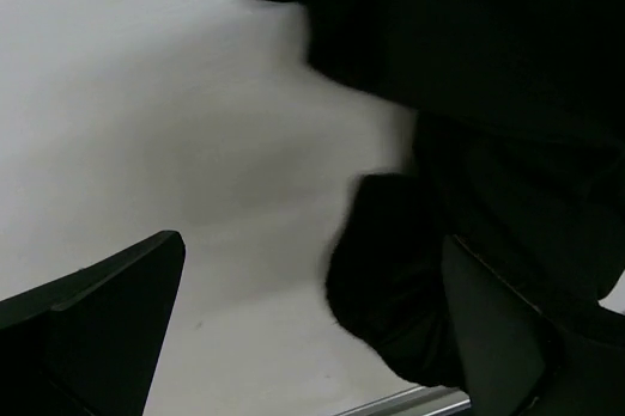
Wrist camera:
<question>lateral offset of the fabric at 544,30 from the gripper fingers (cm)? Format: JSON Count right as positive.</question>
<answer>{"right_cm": 10.1}</answer>
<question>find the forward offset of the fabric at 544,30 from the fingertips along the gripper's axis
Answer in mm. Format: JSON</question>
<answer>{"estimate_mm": 104}</answer>
